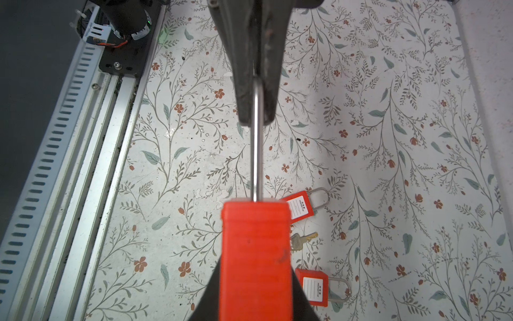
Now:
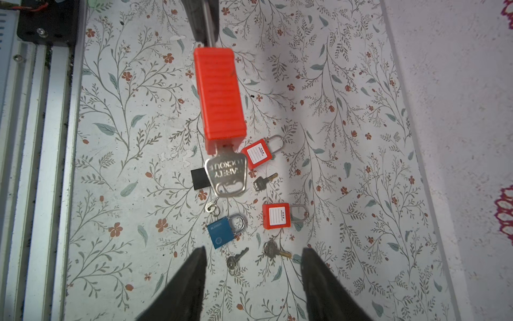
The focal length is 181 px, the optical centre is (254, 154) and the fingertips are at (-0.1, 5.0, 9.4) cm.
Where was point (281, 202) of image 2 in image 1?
[318, 269]
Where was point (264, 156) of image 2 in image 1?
[305, 212]
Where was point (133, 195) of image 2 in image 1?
[163, 230]
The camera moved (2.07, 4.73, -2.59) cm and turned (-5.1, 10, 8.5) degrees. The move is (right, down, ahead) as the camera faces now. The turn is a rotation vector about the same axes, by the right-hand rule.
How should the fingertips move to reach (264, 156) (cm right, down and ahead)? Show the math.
Match in image 1: (305, 212)
Lens distortion: small, but non-square pixels can throw off triangulation
Depth ≈ 32.8 cm
Right of the camera = (x − centre x) × depth / focal length = (264 − 254) × 32.8 / 181 = 1.8 cm
Down from the camera = (y − centre y) × depth / focal length = (156 − 154) × 32.8 / 181 = 0.4 cm
Offset = (right, down, depth) − fingertips = (1.8, 0.4, 32.8) − (-0.1, 5.0, 9.4) = (1.9, -4.6, 23.4) cm
Between the fingers? no
